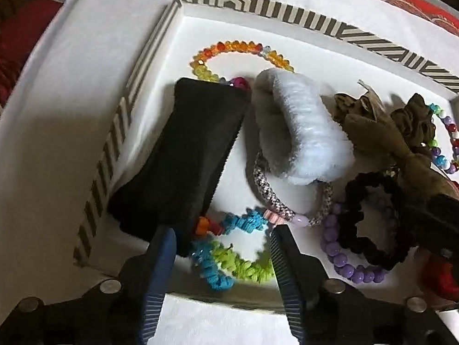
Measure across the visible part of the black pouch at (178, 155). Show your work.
Real span: about 10.4 cm
Opposite edges: (144, 240), (208, 82)
Span in the image = sqrt((208 - 144)^2 + (240 - 82)^2) = 170 px
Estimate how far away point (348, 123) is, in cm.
19.8
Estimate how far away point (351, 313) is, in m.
0.06
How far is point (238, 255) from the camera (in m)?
0.17
